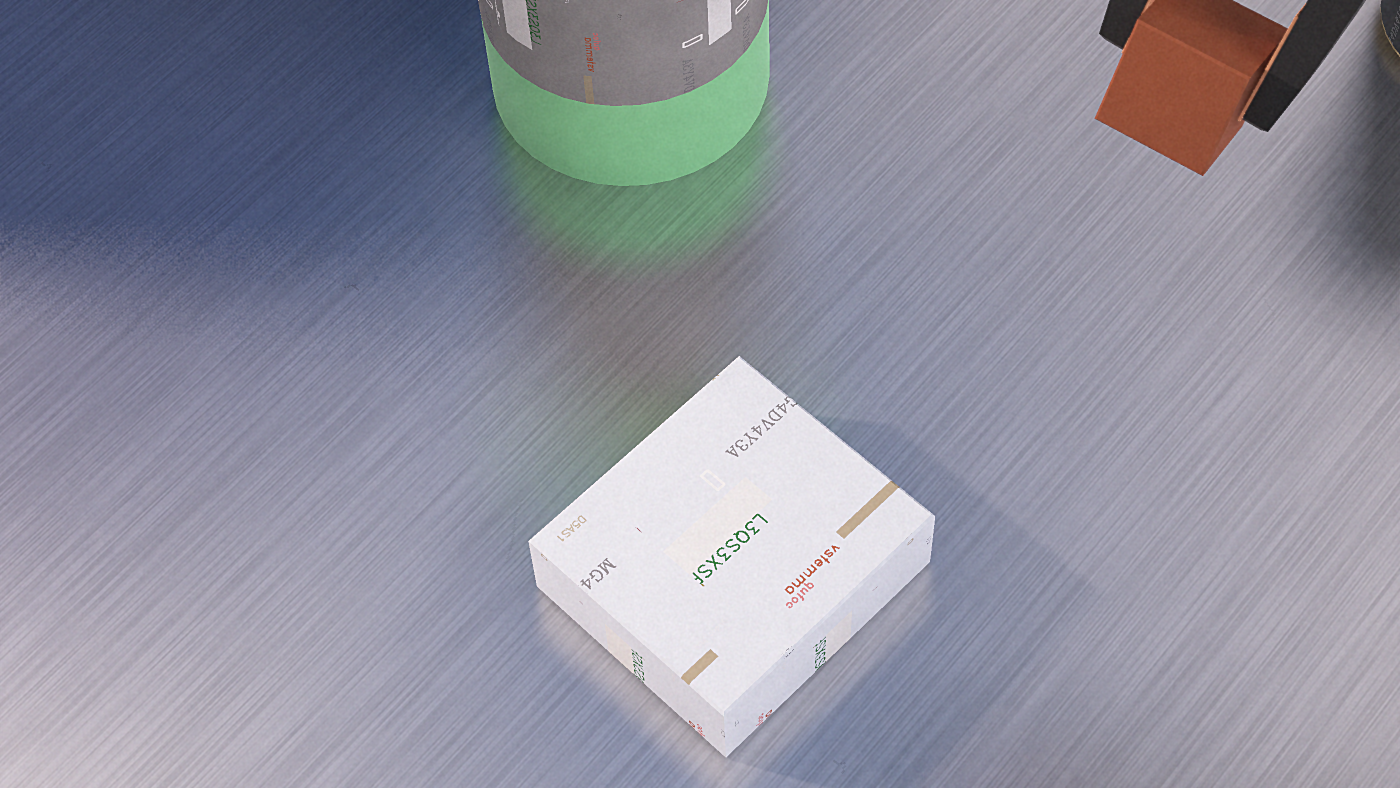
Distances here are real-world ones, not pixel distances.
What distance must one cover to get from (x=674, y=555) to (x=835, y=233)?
0.445 feet

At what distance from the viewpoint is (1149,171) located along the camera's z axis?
2.476ft

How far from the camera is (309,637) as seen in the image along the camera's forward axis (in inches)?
26.79

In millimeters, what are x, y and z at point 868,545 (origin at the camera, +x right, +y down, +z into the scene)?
(45, 41, 658)

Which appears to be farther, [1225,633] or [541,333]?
[541,333]

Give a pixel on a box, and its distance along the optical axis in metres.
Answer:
(732, 553), 0.658 metres

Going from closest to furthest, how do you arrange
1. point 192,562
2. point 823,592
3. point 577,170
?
1. point 823,592
2. point 192,562
3. point 577,170

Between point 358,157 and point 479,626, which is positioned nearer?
point 479,626

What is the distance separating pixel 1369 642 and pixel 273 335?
327mm

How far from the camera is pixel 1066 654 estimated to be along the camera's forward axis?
2.203 ft

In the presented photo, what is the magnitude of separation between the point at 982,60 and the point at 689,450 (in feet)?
0.605

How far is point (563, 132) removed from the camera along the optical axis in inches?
29.17

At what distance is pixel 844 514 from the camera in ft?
2.176

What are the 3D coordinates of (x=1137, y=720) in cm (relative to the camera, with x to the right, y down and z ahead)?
(11.8, 8.8, 66.1)

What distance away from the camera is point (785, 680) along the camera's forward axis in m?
0.655

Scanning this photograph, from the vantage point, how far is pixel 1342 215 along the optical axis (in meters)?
0.744

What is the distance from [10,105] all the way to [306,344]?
13.7 cm

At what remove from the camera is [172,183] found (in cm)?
76.2
